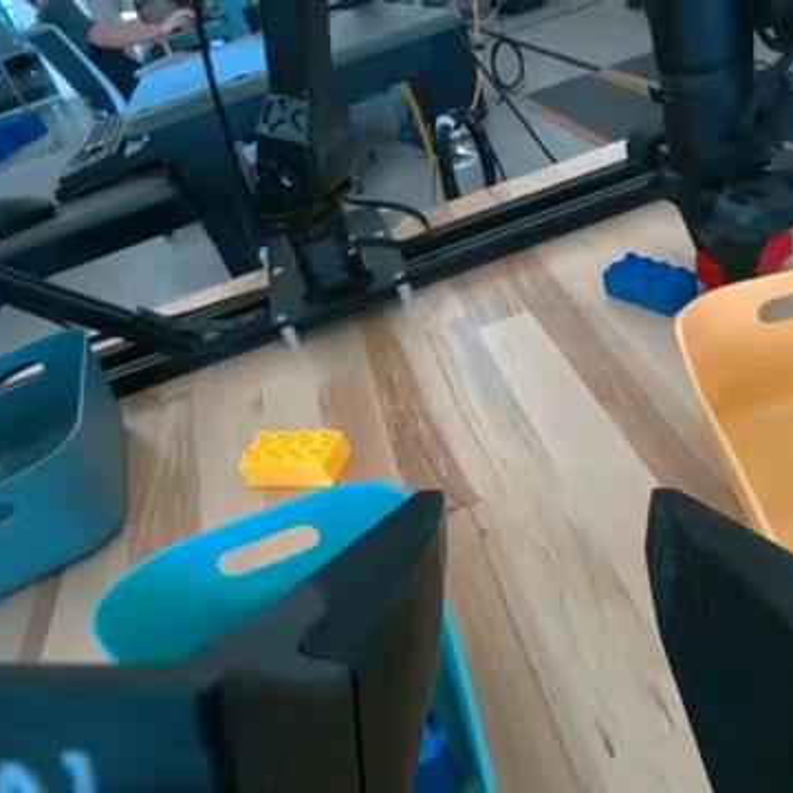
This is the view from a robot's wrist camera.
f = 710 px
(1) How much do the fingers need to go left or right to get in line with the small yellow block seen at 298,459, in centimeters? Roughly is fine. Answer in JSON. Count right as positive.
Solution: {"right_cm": -13}
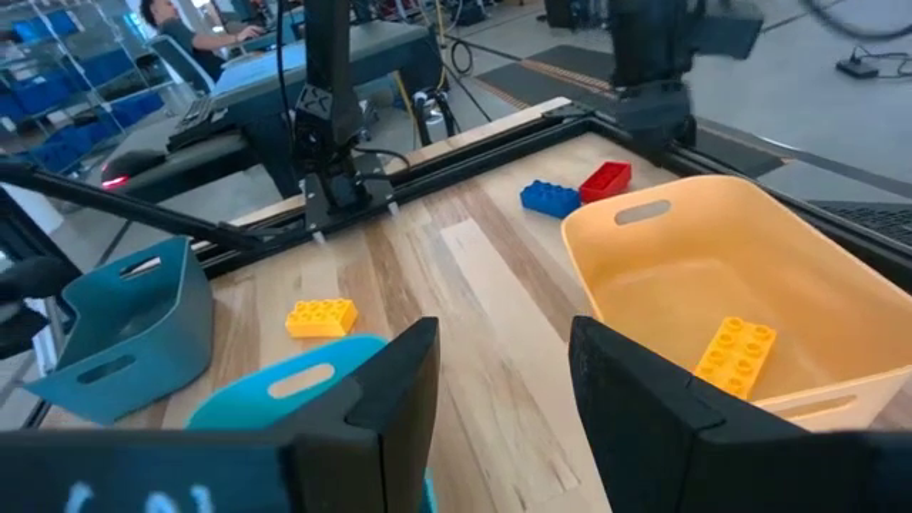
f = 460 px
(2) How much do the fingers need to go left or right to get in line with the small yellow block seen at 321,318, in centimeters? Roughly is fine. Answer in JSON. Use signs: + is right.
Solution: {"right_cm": -15}
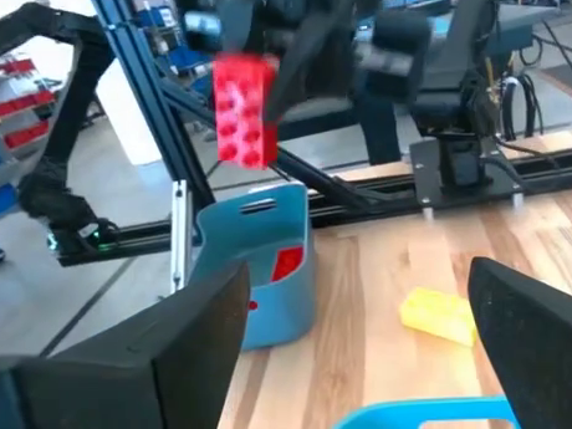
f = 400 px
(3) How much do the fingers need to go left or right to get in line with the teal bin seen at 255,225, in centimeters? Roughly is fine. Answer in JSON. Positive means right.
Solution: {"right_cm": -10}
